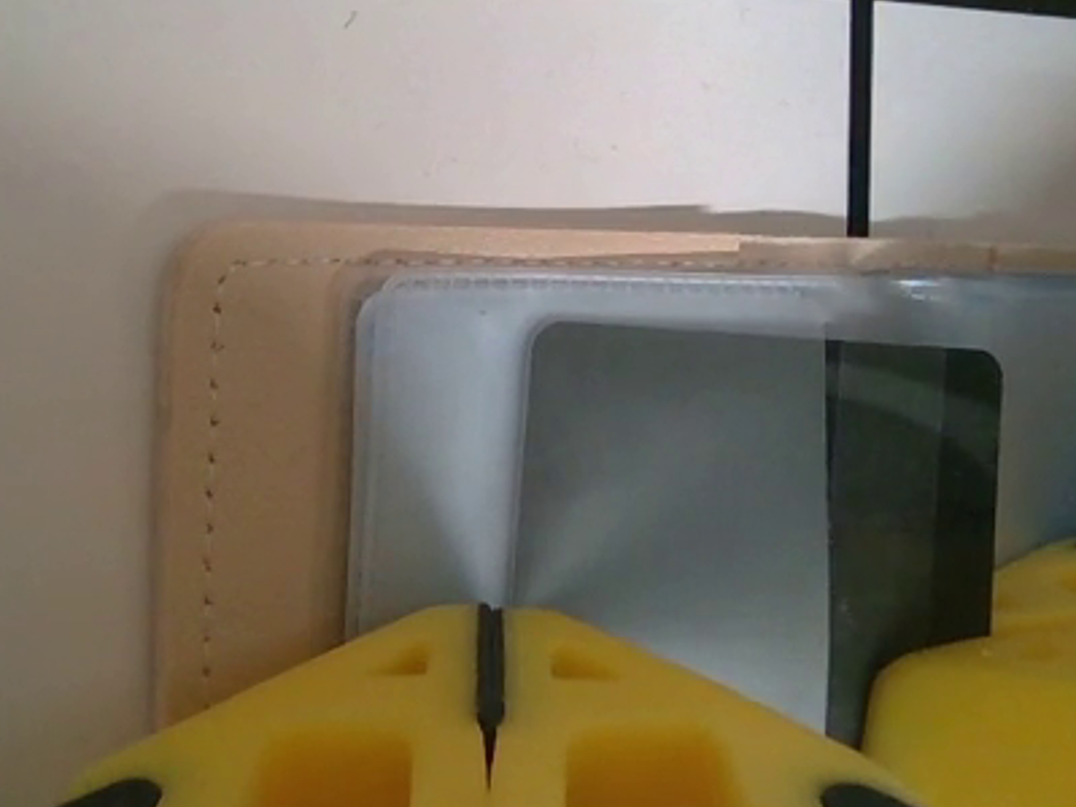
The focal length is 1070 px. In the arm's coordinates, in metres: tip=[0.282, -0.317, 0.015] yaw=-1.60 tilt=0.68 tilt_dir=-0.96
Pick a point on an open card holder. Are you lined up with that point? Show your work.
Open card holder: at (252, 435)
Where the gripper would land if it went straight down: (445, 634)
Offset right in the picture ≈ -0.019 m
Offset up in the picture ≈ 0.021 m
Picture right, in the arm's axes = (cos(yaw), sin(yaw)) = (cos(-1.60), sin(-1.60)) = (-0.029, -1.000)
Picture up, in the arm's axes = (-sin(yaw), cos(yaw)) = (1.000, -0.029)
Move = offset right · picture right + offset up · picture up = -0.019 · (-0.029, -1.000) + 0.021 · (1.000, -0.029) = (0.022, 0.018) m
Target = tip + move = (0.282, -0.317) + (0.022, 0.018) = (0.304, -0.299) m
Length of the move = √(0.022² + 0.018²) = 0.028 m
Lined up (within 0.02 m)? 0.028 ≥ 0.02, so no
